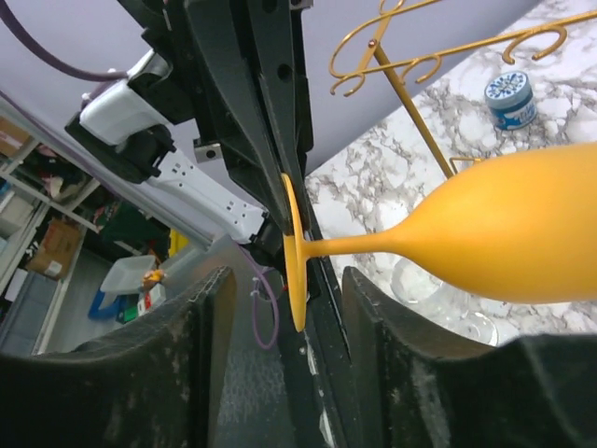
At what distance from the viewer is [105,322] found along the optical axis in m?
2.750

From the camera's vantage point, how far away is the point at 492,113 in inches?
24.15

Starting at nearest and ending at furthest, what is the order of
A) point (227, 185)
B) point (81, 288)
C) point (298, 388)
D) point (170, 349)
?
point (170, 349) < point (298, 388) < point (227, 185) < point (81, 288)

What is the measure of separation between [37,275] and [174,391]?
2.565 meters

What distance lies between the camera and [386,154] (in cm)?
77.5

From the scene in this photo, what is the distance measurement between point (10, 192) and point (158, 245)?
95.9 cm

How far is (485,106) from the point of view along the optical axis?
67.8 centimetres

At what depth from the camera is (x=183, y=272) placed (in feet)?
3.358

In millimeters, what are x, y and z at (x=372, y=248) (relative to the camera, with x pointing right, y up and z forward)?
(34, -11, 177)

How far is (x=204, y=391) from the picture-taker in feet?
0.322

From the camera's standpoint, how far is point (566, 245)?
0.151 m

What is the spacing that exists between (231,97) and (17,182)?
2.661 metres

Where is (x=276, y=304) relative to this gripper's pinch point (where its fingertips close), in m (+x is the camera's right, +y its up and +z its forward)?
(-0.043, -0.134, 0.571)

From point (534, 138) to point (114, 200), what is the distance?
255.3 centimetres

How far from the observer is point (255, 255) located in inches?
26.30

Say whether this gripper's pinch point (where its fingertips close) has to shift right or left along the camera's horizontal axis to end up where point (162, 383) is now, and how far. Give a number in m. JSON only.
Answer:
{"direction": "left", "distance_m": 0.021}

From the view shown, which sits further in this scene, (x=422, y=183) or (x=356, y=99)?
(x=356, y=99)

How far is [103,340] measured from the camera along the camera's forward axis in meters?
0.075

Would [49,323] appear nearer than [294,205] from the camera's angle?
No

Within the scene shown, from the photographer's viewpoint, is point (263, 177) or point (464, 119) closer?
point (263, 177)

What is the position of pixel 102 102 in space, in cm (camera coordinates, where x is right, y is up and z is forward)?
(-22.8, 14.2, 41.4)

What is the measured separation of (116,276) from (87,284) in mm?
415

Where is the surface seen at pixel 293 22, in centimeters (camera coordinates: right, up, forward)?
(-0.5, 11.8, 21.0)

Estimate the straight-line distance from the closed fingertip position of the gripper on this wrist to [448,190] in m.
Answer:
0.087

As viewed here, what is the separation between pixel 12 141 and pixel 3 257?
26.67 inches

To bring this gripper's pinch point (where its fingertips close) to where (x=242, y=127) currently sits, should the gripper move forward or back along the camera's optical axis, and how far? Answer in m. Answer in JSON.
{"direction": "forward", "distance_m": 0.034}

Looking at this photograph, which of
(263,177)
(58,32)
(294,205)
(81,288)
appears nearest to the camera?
(294,205)
